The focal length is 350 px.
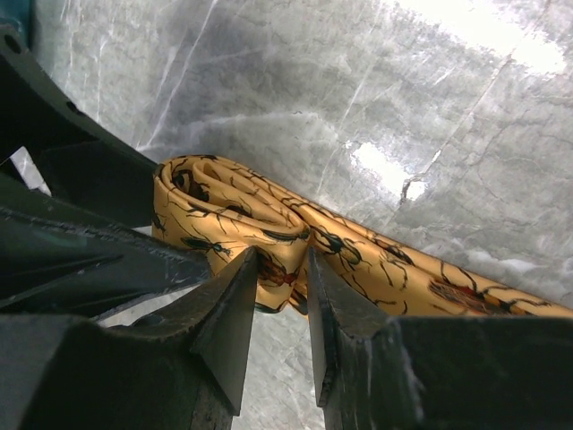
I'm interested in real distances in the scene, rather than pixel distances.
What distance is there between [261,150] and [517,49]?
10.3cm

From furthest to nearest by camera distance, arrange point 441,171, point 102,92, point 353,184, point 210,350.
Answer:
point 102,92
point 353,184
point 441,171
point 210,350

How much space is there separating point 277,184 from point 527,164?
0.097m

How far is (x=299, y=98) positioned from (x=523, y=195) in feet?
0.290

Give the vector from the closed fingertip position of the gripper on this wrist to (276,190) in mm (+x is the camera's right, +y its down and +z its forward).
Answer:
(-2, -29, 8)

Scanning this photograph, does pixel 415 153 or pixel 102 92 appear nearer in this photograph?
pixel 415 153

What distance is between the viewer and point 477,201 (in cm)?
11.1

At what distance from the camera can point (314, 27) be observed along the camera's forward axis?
5.28 inches

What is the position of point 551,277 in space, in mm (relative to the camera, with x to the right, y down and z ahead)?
(76, 19, 102)

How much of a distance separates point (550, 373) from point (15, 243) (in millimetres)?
147

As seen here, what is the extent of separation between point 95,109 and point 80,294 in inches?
6.98

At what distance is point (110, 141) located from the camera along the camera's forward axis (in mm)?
166

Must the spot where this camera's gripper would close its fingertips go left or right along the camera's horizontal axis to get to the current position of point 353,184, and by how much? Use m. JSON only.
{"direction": "right", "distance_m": 0.029}

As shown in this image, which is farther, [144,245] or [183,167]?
[183,167]

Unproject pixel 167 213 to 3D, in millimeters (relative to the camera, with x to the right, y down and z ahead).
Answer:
(-53, 0, 149)

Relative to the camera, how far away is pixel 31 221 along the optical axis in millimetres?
114

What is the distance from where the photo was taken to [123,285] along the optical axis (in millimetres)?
141

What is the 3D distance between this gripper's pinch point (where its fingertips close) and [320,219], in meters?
0.024

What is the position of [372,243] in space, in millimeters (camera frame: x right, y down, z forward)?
(29, 11, 130)

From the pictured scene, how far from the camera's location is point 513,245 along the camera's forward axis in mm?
107

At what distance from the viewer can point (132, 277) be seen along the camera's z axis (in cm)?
14.0

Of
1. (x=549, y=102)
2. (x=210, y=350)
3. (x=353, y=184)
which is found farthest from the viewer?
(x=353, y=184)

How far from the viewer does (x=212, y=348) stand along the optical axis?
72 millimetres

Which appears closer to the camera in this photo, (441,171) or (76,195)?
(441,171)

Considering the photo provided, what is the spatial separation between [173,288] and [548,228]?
5.33 inches

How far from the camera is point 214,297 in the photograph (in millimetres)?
92

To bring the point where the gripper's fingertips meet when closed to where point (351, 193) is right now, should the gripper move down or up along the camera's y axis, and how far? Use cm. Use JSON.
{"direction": "up", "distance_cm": 2.6}
